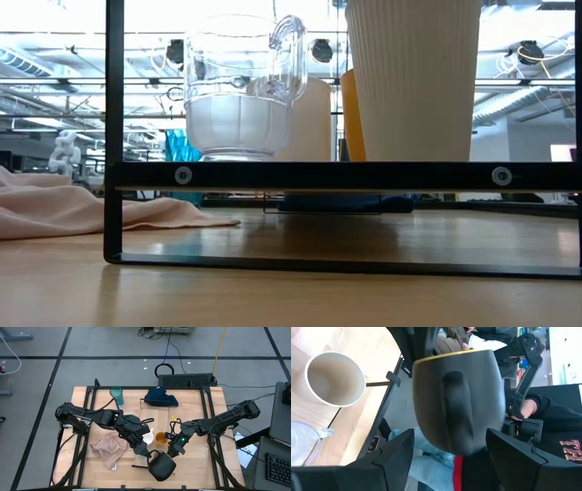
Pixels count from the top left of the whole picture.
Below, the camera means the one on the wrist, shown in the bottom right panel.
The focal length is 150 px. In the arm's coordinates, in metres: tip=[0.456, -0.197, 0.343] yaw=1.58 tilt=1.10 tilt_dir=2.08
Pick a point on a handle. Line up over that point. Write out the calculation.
Handle: at (457, 409)
Spot straight below the gripper: (319, 429)
Gap right in the image: about 0.017 m
Gap up in the image: about 0.022 m
Image right, in the arm's axes = (cos(yaw), sin(yaw)) = (cos(1.58), sin(1.58)) = (-0.009, 1.000)
Image up, in the arm's axes = (-sin(yaw), cos(yaw)) = (-1.000, -0.009)
Move = gap right * image right + gap up * image up = 0.017 * (-0.009, 1.000) + 0.022 * (-1.000, -0.009) = (-0.022, 0.017) m
Goal = tip + move = (0.456, -0.197) + (-0.022, 0.017) = (0.434, -0.180) m
Distance to move = sqrt((-0.022)^2 + 0.017^2) = 0.028 m
Lined up to begin with (within 0.02 m)? 0.028 >= 0.02, so no
